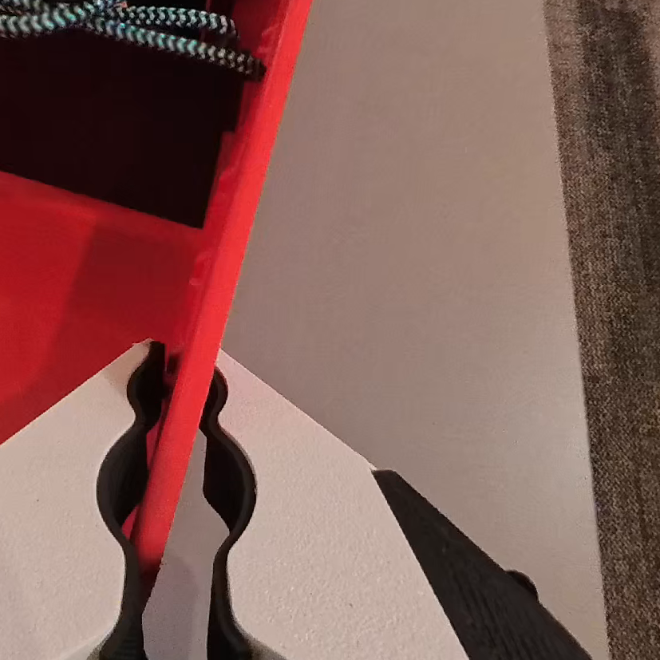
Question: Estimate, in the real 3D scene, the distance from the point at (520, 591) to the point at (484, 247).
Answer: Best guess: 7.7 in.

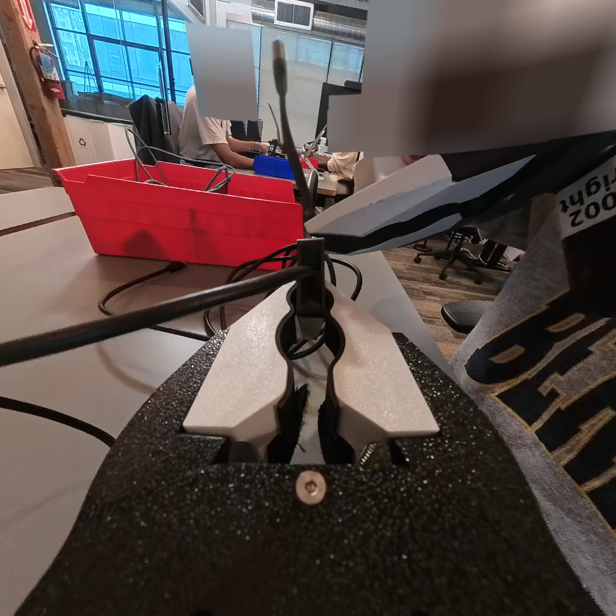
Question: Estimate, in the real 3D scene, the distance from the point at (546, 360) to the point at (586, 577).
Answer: Best guess: 5.3 in.

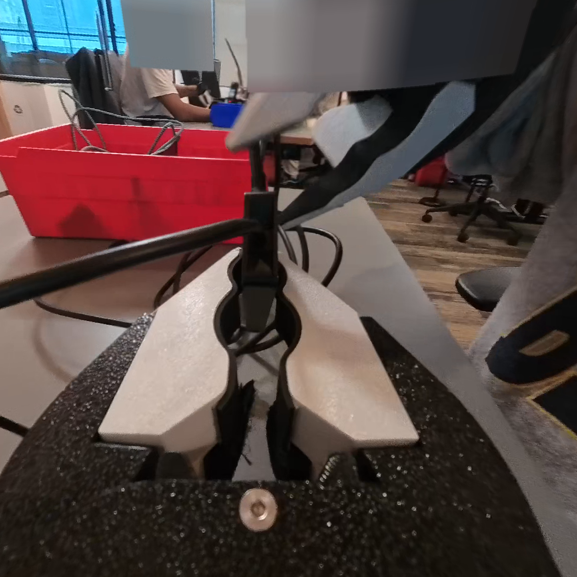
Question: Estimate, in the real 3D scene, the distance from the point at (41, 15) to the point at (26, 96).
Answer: Best guess: 69.9 in.

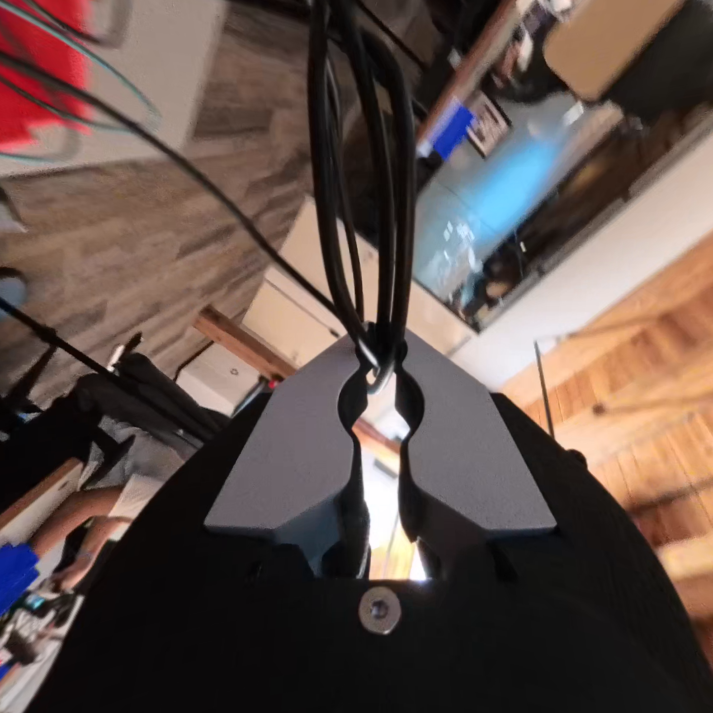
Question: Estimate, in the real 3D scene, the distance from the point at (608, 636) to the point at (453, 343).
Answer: Best guess: 174.3 in.

